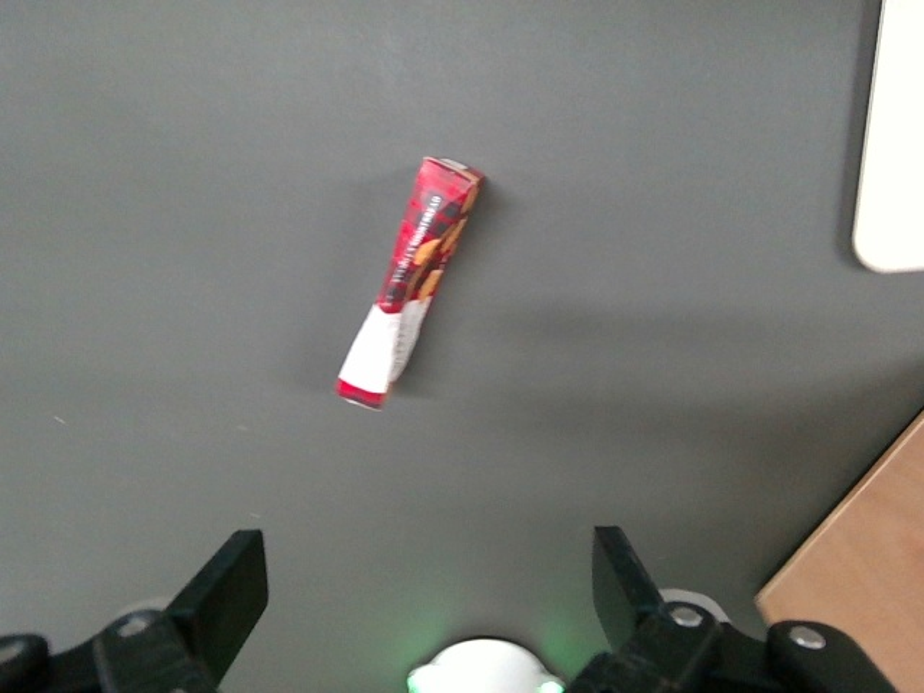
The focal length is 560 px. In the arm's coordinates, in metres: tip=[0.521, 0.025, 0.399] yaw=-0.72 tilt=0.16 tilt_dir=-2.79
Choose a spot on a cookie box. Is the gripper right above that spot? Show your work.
Cookie box: pixel (409, 282)
Where the gripper would land: (481, 285)
Gap right in the picture ≈ -0.052 m
Gap up in the picture ≈ 0.023 m
Picture right, in the arm's axes = (cos(yaw), sin(yaw)) = (cos(-0.72), sin(-0.72)) = (0.752, -0.659)
Picture up, in the arm's axes = (-sin(yaw), cos(yaw)) = (0.659, 0.752)
Move = gap right × picture right + gap up × picture up = -0.052 × (0.752, -0.659) + 0.023 × (0.659, 0.752) = (-0.024, 0.052) m
Target = tip + move = (0.521, 0.025) + (-0.024, 0.052) = (0.497, 0.077) m
Length of the move = √((-0.024)² + 0.052²) = 0.057 m
Lined up (within 0.02 m)? 0.057 ≥ 0.02, so no
